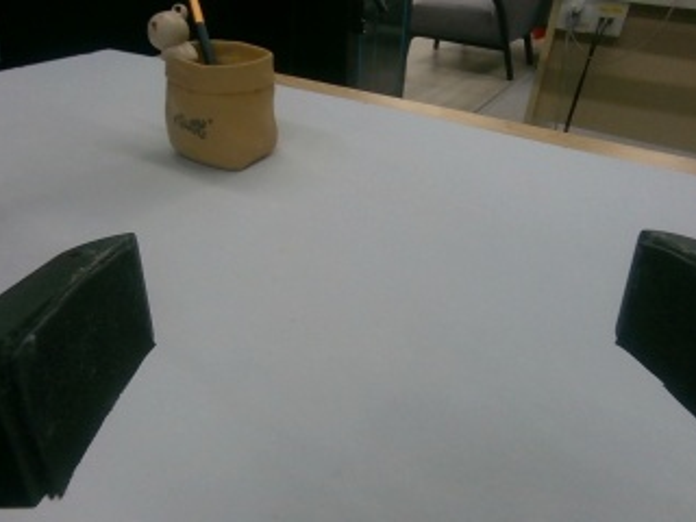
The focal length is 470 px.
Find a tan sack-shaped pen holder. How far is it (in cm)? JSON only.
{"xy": [220, 120], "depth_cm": 33.3}
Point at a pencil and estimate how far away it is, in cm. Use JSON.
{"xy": [205, 33], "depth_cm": 35.7}
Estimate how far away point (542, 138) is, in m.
0.488
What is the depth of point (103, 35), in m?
1.302
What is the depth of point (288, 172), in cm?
35.8
